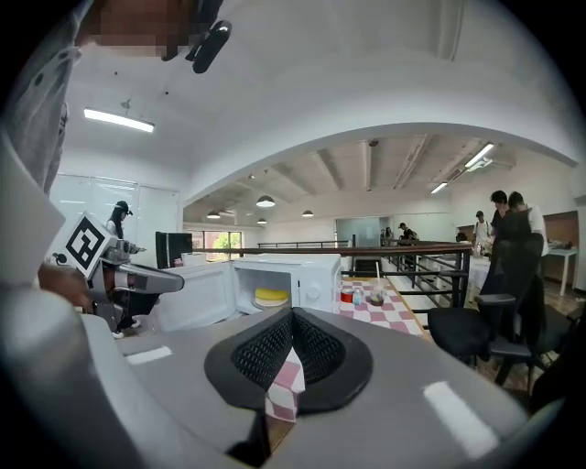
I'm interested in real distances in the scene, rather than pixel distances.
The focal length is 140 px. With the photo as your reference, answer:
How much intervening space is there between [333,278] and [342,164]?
4567 millimetres

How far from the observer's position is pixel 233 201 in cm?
509.9

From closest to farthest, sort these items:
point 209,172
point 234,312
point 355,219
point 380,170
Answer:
point 234,312, point 209,172, point 380,170, point 355,219

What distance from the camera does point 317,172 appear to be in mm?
4322

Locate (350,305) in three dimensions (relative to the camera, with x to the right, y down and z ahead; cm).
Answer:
(28.2, 34.7, 62.3)

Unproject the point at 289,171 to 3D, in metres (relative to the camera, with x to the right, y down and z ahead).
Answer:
(-0.132, -2.089, 4.242)

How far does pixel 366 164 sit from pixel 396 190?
201.2 centimetres

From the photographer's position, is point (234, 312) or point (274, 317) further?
point (234, 312)

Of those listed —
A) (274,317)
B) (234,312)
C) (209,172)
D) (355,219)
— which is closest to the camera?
(274,317)

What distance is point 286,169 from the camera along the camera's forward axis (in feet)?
13.51

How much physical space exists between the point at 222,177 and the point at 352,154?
11.545 feet

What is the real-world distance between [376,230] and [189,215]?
23.157 feet

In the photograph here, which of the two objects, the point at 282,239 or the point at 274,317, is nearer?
the point at 274,317

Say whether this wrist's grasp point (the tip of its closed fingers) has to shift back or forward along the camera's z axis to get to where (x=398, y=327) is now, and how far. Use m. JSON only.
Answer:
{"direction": "forward", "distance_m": 0.258}

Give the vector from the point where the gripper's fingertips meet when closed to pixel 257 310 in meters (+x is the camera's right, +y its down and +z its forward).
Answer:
(-0.141, 0.254, 0.412)

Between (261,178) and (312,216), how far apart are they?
2561 mm

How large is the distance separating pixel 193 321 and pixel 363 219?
5893 millimetres

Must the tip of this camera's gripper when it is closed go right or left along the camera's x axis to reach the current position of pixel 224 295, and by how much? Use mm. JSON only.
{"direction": "left", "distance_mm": 294}

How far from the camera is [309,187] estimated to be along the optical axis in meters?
5.15

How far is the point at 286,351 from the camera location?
0.09 meters

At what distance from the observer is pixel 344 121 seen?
1.17m

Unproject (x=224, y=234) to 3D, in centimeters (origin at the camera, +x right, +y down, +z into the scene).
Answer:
(-272.4, -4.7, 512.5)

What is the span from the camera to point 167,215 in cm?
242.9

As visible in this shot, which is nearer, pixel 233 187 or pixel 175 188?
pixel 175 188

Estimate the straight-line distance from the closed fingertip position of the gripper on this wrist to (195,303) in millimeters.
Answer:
515

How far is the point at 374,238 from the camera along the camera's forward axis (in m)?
5.03

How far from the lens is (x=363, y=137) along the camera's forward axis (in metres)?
1.22
